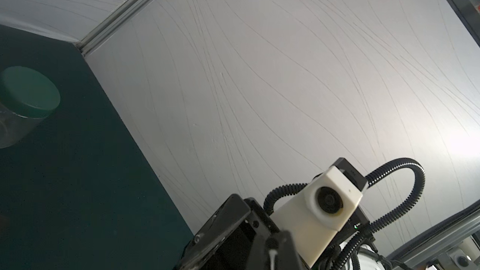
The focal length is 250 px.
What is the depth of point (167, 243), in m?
0.61
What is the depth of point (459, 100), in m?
0.69
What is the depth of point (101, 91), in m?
0.72
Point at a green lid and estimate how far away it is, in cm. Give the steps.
Position in the image: (24, 90)
Opposite edges: (15, 112), (36, 71)
Apparent span = sqrt((36 - 15)^2 + (112 - 71)^2) = 46 px
Physical span ≈ 7.6 cm
Distance = focal length * physical span / apparent span = 250 * 7.6 / 46 = 41.3 cm
